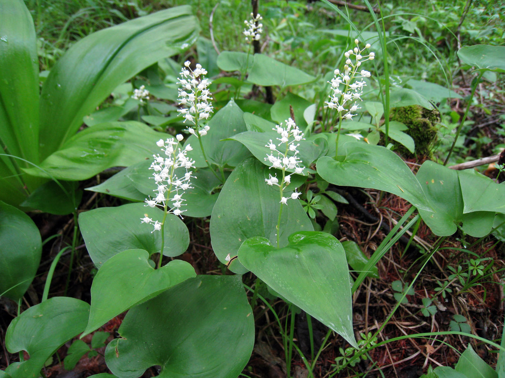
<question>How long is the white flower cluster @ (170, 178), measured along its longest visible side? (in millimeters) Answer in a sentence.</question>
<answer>At full length, the white flower cluster @ (170, 178) measures close to 59 mm.</answer>
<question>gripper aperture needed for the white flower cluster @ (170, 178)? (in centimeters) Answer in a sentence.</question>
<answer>A gripper closing on the white flower cluster @ (170, 178) needs an opening of about 2.3 cm.</answer>
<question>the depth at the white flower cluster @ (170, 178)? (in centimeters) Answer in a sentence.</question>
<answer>The distance between the lens and the white flower cluster @ (170, 178) is 19.4 cm.</answer>
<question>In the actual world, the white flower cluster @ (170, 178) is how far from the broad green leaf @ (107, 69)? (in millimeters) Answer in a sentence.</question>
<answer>As the crow flies, the white flower cluster @ (170, 178) to the broad green leaf @ (107, 69) is 216 mm.</answer>
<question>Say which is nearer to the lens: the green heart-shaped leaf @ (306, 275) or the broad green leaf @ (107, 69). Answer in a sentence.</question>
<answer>Of the two, the green heart-shaped leaf @ (306, 275) and the broad green leaf @ (107, 69), the one nearest the camera is the green heart-shaped leaf.</answer>
